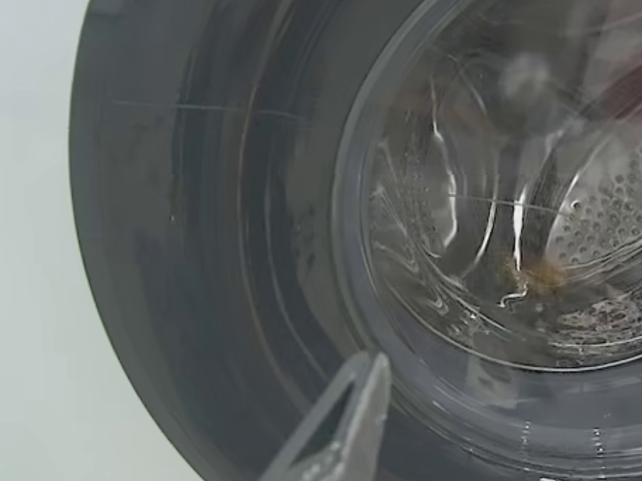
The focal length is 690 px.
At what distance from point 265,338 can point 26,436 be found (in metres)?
0.152

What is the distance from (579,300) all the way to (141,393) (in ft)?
0.787

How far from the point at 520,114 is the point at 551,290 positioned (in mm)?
105

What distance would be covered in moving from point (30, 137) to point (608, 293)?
295 mm

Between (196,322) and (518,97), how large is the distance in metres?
0.188

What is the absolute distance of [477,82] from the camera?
332 mm

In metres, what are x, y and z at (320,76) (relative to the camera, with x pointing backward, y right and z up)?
(-0.313, 0.002, 0.068)

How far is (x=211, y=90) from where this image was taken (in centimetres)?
30.8

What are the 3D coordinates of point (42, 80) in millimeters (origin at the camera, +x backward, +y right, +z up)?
(-329, -108, 62)

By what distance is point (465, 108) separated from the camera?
341 mm

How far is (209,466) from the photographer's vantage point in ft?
1.248

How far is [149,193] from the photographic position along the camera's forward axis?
1.071 ft

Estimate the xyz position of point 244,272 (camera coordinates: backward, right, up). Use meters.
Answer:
(-0.345, -0.034, -0.016)

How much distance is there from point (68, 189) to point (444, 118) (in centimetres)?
17.0

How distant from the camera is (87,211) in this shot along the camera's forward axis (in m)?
0.334

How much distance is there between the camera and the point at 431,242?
37.6cm

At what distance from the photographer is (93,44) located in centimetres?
30.4

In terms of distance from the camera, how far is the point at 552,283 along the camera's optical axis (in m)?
0.383
